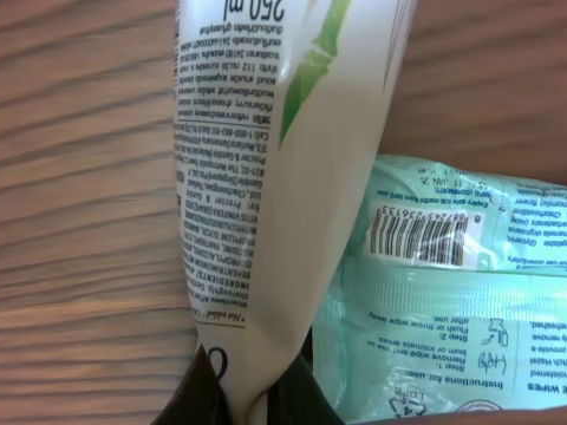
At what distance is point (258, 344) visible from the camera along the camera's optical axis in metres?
0.072

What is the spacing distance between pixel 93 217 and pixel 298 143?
8.5cm

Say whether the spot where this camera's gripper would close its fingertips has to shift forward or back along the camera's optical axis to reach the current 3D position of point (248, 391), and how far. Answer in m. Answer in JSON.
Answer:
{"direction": "back", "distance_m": 0.024}

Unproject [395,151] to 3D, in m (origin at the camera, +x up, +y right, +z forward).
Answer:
(0.018, 0.033, 0.119)

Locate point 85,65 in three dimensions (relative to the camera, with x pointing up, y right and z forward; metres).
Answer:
(0.044, -0.060, 0.109)

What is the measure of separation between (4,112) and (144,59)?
0.157 feet

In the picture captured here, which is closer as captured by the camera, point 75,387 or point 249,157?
point 249,157

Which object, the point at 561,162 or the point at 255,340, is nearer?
the point at 255,340

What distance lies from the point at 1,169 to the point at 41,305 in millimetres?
47

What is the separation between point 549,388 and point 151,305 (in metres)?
0.121

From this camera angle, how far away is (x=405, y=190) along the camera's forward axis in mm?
107

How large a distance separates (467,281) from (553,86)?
2.50 inches

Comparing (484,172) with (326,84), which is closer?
(326,84)

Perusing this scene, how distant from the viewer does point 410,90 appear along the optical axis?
0.381ft

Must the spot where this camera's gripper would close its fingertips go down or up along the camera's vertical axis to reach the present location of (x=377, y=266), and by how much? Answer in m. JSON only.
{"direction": "up", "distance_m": 0.020}

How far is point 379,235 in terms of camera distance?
10.6 cm

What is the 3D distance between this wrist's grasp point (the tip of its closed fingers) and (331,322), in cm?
2.9

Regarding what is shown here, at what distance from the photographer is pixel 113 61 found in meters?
0.110

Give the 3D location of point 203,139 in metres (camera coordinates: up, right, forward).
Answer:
(0.013, -0.015, 0.068)

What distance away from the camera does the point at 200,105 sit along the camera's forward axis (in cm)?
6.7

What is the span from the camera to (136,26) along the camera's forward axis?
0.108 m

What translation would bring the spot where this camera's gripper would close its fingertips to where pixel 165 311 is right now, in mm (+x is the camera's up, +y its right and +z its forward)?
(1, -31, 32)

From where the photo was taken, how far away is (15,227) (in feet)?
0.388

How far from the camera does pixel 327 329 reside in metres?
0.112

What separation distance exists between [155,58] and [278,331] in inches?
3.39
